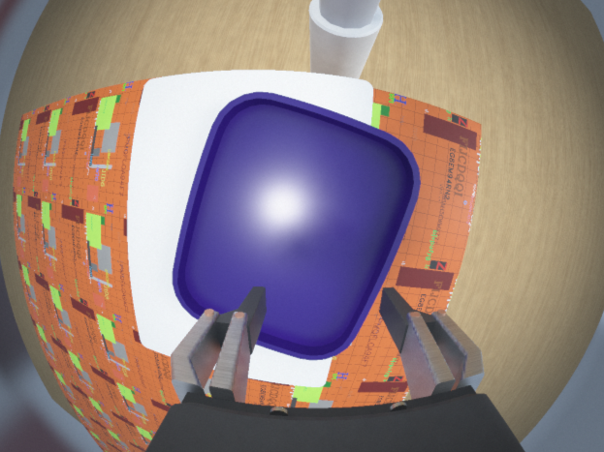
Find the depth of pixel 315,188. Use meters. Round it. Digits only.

0.25

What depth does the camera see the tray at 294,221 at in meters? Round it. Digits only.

0.25

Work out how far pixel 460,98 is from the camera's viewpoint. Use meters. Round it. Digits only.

1.05

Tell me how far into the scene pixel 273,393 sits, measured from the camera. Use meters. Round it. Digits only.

0.30

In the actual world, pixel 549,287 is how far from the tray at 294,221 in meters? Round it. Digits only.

2.35

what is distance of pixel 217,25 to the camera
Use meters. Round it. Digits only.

1.03

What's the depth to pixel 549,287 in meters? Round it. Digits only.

1.19

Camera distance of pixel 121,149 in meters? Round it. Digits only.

0.25

